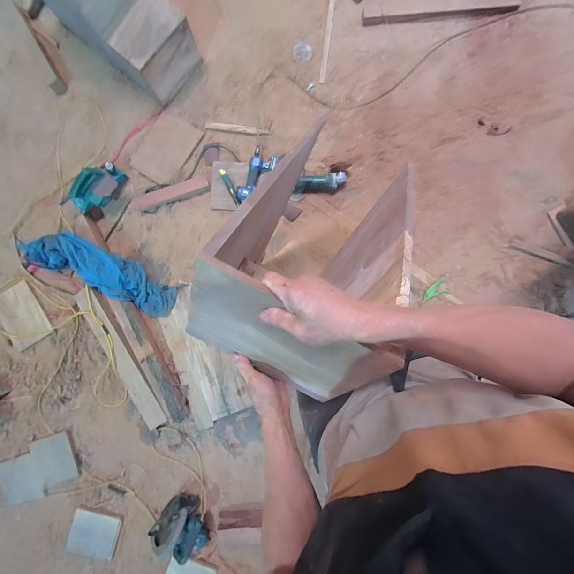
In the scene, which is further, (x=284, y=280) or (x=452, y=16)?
(x=452, y=16)

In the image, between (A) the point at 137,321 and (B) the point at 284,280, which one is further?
(A) the point at 137,321

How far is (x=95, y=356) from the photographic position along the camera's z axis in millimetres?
1267

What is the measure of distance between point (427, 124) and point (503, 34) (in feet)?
1.726

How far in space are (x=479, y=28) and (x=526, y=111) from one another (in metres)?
0.439

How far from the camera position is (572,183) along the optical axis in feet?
3.981

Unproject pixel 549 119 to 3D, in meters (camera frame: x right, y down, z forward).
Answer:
(1.194, -0.761, 1.184)

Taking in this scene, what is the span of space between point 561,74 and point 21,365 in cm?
296.8

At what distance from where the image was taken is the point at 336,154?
125.7 cm

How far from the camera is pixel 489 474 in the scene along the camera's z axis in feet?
0.611

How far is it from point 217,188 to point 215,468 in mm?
1351

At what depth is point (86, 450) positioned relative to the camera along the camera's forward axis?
4.145ft

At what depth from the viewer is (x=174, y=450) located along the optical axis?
1248 millimetres

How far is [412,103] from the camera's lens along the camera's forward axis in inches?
47.92

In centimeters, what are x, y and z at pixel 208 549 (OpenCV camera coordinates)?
(-36.4, 121.9, 120.9)

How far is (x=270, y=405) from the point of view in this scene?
44.4 cm

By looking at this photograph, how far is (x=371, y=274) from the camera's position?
0.581 metres

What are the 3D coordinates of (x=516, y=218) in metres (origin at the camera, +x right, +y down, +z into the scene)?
(1.094, -0.328, 1.245)

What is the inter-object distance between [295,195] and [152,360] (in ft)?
3.430

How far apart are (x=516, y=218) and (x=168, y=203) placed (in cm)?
167.2

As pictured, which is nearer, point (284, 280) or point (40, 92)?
point (284, 280)
